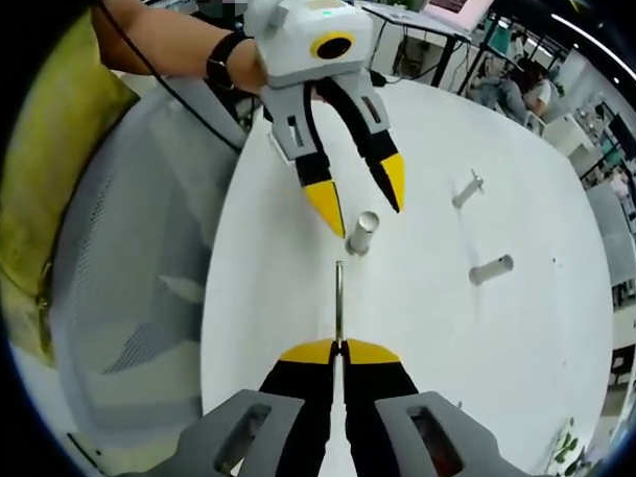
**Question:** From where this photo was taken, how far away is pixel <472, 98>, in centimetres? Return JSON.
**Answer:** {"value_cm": 135.6}

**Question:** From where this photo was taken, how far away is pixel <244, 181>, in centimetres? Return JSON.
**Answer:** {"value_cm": 28.4}

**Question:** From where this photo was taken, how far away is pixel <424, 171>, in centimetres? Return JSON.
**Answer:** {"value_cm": 30.0}

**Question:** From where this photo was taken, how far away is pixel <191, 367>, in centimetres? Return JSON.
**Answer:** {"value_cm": 19.9}

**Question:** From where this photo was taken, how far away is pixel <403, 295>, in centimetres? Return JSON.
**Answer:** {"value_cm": 22.6}

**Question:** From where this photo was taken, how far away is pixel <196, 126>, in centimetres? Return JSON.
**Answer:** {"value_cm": 24.3}

